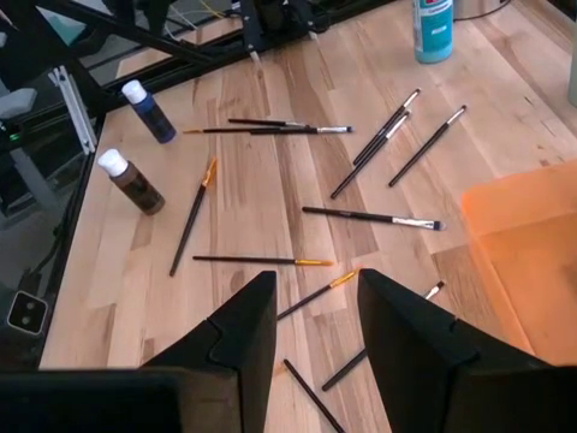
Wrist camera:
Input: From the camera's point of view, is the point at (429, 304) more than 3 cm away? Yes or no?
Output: Yes.
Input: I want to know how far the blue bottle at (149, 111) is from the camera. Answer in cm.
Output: Approximately 56.9 cm.
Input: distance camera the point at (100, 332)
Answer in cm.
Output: It's roughly 43.9 cm from the lens.
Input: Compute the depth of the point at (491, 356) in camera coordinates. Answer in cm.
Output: Maybe 6.1 cm.
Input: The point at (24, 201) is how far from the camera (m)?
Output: I'd estimate 1.260 m.
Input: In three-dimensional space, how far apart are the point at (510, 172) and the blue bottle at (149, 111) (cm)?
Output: Around 47.3 cm, point to point.
